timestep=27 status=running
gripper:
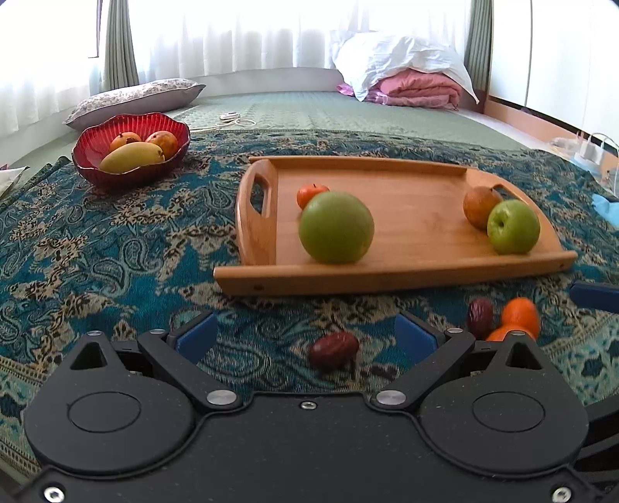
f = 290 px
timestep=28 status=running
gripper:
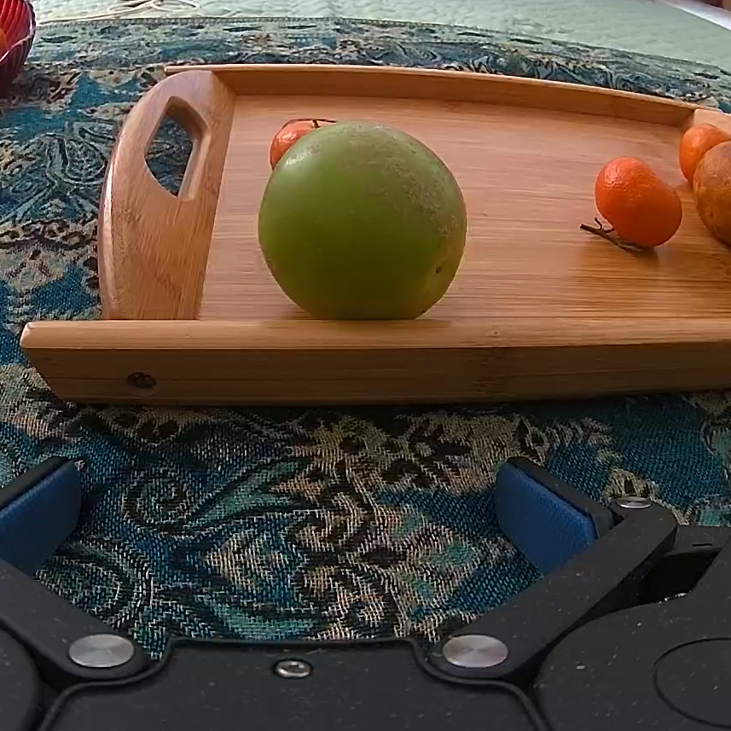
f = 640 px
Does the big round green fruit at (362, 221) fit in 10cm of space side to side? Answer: yes
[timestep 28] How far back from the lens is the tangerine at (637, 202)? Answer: 21.8cm
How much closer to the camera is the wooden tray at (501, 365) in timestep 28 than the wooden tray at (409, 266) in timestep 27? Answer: 4.6cm
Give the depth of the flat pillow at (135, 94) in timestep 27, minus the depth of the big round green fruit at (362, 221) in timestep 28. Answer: 83.7cm
